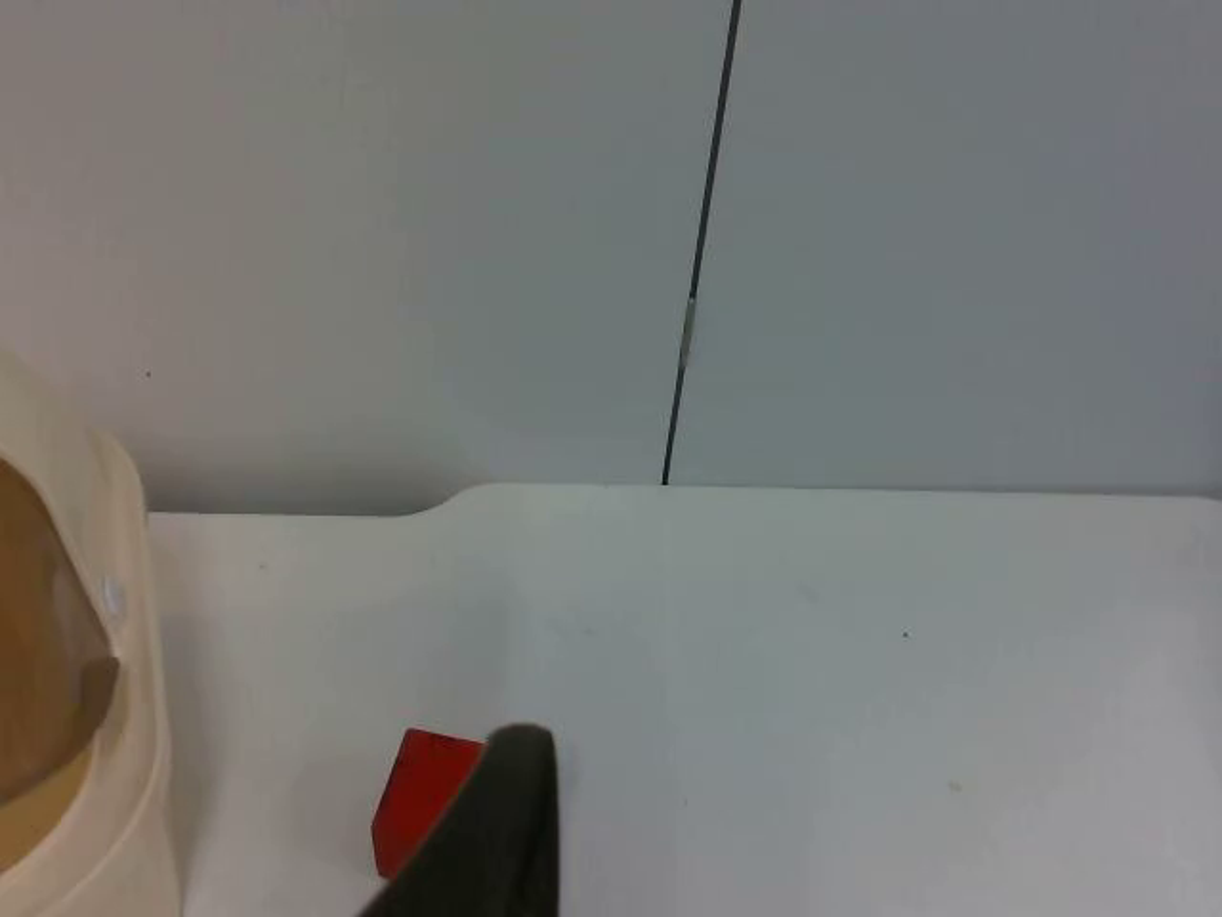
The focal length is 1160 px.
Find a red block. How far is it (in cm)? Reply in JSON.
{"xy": [434, 763], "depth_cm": 52.2}
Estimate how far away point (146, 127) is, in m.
0.534
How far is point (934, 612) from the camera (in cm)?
67.4
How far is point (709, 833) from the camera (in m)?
0.562
